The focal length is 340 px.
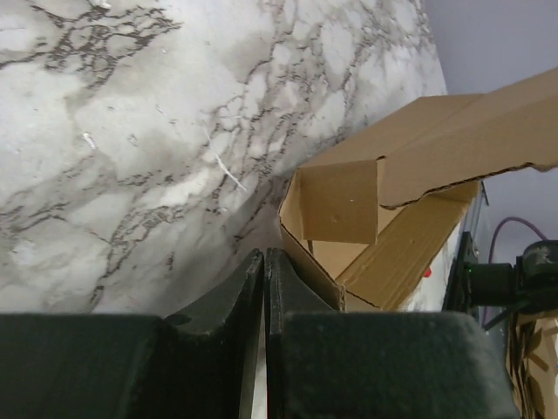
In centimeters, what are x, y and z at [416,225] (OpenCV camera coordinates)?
(10.9, 0.9, 27.7)

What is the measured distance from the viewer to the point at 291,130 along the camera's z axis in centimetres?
22.6

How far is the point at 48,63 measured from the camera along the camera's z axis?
11.9cm

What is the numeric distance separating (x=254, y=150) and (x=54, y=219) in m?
0.108

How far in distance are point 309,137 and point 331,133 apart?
0.033 m

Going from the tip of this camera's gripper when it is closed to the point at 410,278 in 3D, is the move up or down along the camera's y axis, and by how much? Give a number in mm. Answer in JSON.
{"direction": "down", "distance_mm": 25}

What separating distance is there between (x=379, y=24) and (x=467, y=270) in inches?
14.11

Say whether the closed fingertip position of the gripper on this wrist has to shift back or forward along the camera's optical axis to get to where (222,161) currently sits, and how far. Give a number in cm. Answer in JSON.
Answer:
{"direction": "forward", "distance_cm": 2.7}

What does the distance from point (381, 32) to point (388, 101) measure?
8.4cm

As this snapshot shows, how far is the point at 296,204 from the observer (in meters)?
0.177

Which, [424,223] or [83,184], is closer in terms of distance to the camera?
[83,184]

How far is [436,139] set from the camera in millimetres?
154

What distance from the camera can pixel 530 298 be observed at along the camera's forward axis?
434mm

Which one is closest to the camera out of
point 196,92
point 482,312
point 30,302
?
point 30,302

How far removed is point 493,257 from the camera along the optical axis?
0.753 meters

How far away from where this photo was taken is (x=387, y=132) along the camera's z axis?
19.8 cm

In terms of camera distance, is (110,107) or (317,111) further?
(317,111)

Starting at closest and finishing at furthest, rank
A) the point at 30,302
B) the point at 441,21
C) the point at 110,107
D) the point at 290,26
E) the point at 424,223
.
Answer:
1. the point at 30,302
2. the point at 110,107
3. the point at 290,26
4. the point at 424,223
5. the point at 441,21

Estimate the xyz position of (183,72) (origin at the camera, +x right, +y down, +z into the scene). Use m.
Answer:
(-0.048, -0.068, 0.164)

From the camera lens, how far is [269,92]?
0.213m

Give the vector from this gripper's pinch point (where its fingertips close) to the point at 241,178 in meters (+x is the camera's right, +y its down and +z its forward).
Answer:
(-0.015, -0.038, 0.035)

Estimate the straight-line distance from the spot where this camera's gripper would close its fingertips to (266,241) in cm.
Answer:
4.5

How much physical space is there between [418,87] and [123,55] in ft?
1.412

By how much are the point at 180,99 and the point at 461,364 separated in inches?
6.29

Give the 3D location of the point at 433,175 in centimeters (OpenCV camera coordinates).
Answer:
(6.8, -1.7, 15.3)

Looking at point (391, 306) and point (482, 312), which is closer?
point (391, 306)

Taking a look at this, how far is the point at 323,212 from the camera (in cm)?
17.3
